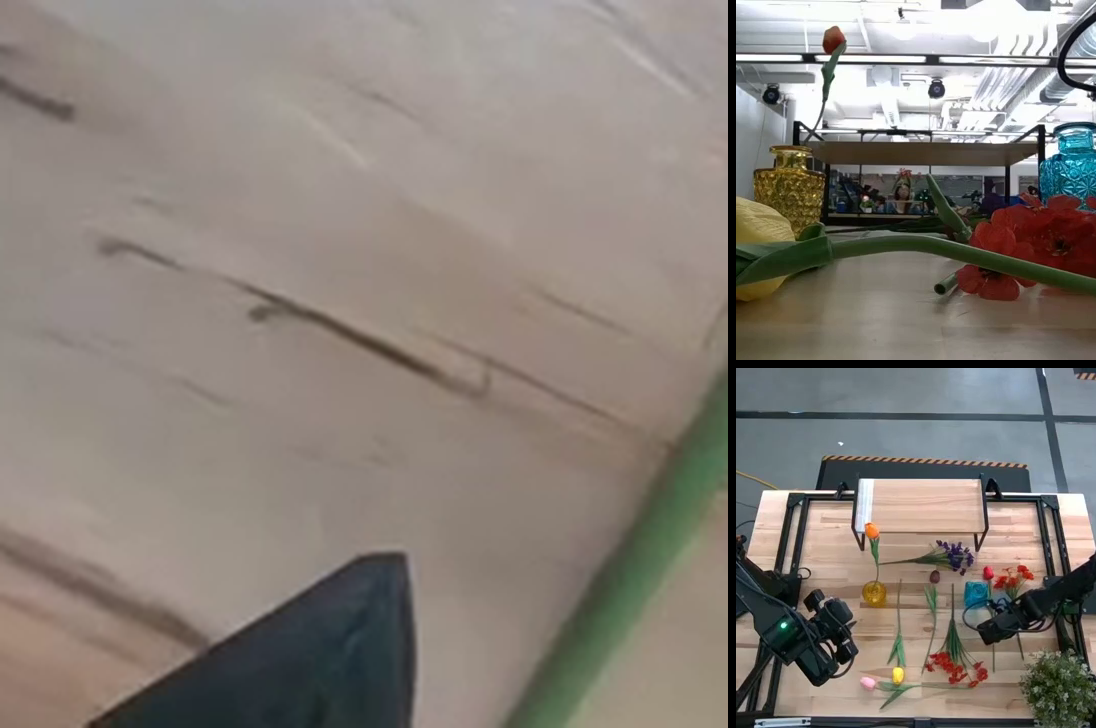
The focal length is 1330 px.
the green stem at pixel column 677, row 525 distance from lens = 10.8 centimeters
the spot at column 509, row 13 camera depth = 10.2 centimeters
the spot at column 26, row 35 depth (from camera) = 11.6 centimeters
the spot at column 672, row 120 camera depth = 9.9 centimeters
